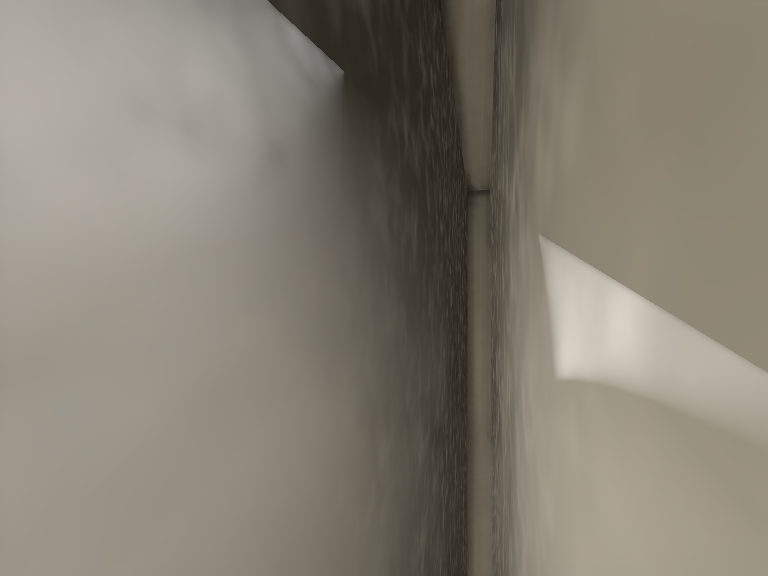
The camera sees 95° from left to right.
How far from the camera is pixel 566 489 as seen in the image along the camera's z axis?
0.110 metres

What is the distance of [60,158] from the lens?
8.3 cm

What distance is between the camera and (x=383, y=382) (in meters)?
0.342

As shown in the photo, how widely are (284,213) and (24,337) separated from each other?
0.113 metres

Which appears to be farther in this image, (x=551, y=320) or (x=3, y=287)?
(x=551, y=320)

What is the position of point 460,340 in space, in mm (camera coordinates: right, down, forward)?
(297, 204, 1367)

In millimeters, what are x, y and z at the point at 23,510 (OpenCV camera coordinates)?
(-78, 48, 76)

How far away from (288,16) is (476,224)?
1.839 metres

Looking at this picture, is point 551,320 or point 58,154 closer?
point 58,154

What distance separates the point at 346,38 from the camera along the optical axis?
25.4 cm

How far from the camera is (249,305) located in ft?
0.488

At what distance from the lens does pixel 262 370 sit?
15.7cm

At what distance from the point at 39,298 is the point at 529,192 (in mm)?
209

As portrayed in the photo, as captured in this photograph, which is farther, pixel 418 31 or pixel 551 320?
pixel 418 31

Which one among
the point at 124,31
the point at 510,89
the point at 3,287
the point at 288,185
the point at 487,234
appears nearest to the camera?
the point at 3,287

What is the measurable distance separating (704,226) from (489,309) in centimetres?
189.9

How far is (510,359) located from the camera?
363 mm

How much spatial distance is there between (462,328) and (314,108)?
1361 millimetres

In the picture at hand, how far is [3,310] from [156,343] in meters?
0.037

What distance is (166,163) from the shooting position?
11.0cm

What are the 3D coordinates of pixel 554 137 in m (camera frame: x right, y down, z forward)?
(0.062, -0.054, 0.127)

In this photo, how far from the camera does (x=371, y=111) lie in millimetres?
309

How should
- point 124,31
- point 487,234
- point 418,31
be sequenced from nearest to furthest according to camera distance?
point 124,31 → point 418,31 → point 487,234
